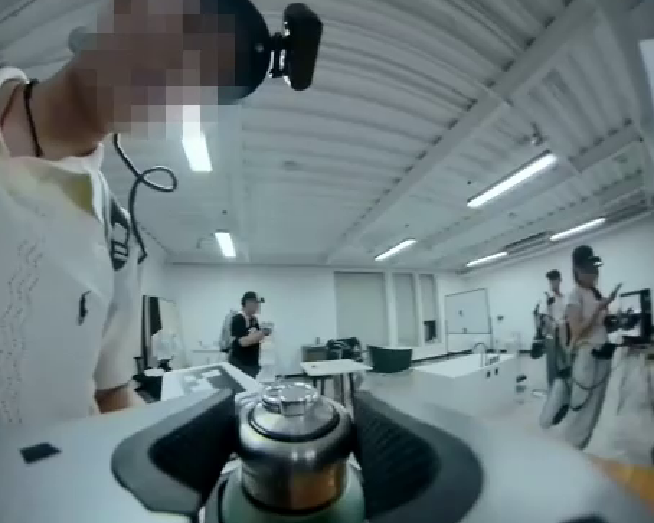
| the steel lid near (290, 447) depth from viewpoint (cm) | 6.1 |
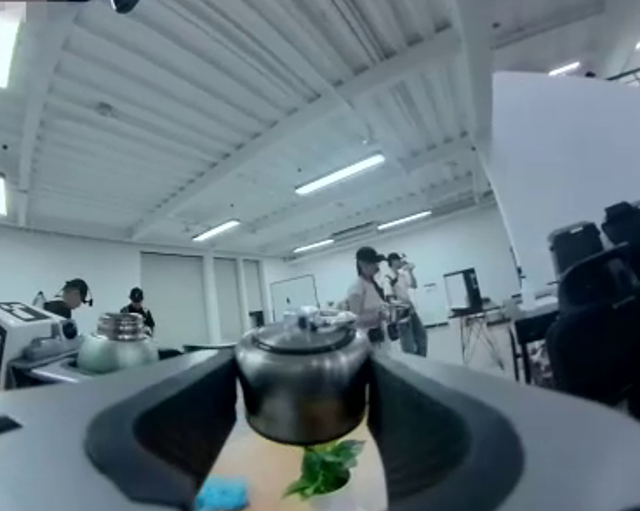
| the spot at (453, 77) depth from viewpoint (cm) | 198.6 |
